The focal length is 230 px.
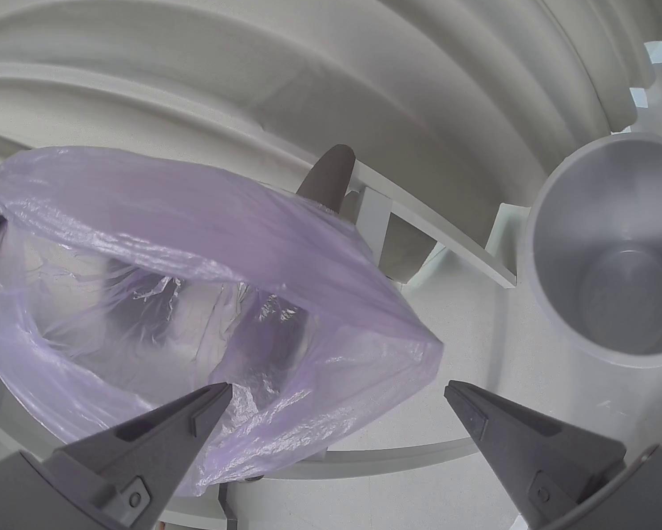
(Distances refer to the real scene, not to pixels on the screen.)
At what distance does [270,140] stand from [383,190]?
0.612ft

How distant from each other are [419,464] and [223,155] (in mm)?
622

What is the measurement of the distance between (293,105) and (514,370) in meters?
0.57

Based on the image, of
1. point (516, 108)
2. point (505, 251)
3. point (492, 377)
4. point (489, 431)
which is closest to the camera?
point (489, 431)

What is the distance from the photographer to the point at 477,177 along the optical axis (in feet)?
1.35

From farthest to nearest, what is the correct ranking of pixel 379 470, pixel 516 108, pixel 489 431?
pixel 516 108
pixel 379 470
pixel 489 431

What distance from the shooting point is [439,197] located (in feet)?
1.32

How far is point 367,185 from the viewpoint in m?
0.25

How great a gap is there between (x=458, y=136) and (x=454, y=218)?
0.16 m

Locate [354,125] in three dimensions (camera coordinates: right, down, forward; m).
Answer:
(0.035, -0.217, 0.324)

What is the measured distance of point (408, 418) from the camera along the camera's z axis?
0.49 meters

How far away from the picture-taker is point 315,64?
0.28 meters

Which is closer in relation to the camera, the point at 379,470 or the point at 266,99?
the point at 379,470

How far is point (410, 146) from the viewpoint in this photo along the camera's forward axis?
0.36 m

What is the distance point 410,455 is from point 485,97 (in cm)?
49.8

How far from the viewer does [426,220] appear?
0.918 ft

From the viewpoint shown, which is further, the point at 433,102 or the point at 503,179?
the point at 503,179

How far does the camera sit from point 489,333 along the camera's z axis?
1.301 feet

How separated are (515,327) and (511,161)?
0.999 feet

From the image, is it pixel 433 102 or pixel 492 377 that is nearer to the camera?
pixel 433 102

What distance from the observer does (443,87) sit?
0.25m

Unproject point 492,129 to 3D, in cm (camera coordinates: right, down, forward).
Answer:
(25.0, -21.3, 28.0)

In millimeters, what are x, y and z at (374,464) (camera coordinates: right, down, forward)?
(51, 234, 213)
